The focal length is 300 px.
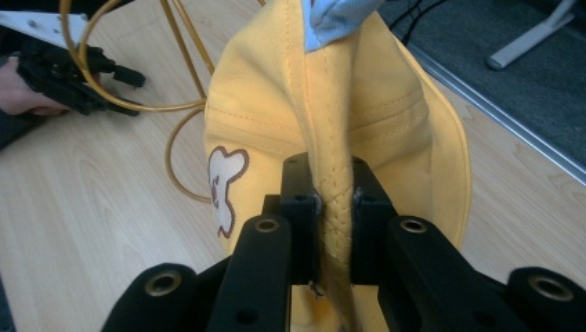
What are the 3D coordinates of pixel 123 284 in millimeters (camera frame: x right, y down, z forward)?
(-187, 132, 331)

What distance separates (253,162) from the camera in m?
0.136

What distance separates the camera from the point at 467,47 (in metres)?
1.285

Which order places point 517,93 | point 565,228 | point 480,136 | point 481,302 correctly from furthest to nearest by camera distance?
1. point 517,93
2. point 480,136
3. point 565,228
4. point 481,302

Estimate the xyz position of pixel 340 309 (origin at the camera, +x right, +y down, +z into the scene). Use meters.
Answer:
(0.014, 0.042, 0.087)

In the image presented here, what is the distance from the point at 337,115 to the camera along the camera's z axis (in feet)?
0.269

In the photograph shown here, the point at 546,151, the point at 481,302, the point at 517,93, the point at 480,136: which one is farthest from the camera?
the point at 517,93

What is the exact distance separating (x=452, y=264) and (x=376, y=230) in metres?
0.022

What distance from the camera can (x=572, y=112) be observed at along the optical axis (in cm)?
111.7

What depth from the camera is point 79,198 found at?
381mm

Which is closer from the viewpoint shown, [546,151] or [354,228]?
[354,228]

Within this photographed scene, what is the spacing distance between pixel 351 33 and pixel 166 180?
36.0 cm

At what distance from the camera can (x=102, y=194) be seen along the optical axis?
1.257ft

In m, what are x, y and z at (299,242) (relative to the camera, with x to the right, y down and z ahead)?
(0.002, 0.021, 0.080)

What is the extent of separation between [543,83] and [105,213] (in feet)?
4.983

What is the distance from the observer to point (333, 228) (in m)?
0.083

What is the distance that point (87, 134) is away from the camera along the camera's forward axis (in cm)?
42.7

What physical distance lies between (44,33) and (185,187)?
8.82 inches

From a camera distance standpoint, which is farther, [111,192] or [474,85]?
[474,85]

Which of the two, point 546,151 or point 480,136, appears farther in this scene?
point 546,151

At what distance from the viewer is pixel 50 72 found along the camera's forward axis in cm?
35.8

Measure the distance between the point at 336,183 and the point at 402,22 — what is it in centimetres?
153.7

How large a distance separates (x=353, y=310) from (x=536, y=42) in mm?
1618
